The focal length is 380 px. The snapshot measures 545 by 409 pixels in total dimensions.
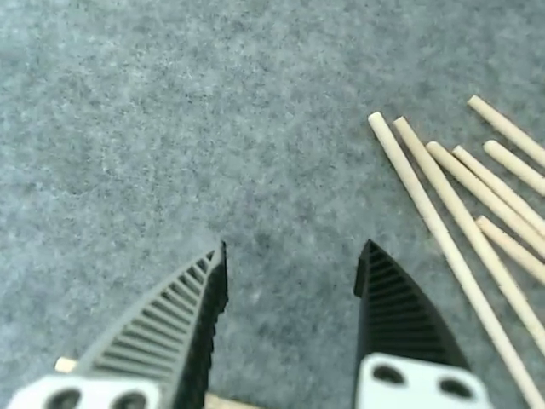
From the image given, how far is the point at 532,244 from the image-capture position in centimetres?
16.2

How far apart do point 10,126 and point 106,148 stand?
0.134 feet

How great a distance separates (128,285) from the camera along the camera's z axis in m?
0.16

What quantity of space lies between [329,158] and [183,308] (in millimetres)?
100

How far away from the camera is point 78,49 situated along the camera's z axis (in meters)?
0.17

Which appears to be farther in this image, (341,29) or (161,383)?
(341,29)

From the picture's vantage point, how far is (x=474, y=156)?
0.17 meters

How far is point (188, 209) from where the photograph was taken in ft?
0.55

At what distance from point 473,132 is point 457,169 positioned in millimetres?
22

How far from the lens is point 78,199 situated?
0.544 feet

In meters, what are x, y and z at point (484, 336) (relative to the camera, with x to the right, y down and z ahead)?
(0.089, 0.055, 0.162)

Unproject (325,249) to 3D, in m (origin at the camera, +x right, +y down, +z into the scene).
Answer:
(0.023, 0.018, 0.166)

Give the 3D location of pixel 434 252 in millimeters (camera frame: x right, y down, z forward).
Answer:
(70, 20, 167)

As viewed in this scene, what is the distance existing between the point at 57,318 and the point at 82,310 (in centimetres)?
1.0

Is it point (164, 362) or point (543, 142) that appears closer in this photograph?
point (164, 362)

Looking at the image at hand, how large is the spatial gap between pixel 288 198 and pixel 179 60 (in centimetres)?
8.0

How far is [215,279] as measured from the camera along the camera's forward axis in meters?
0.11

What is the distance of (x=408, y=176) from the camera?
167mm

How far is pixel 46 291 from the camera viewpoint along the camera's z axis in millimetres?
160

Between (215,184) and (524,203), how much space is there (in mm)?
133

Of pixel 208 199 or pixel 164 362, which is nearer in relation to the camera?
pixel 164 362
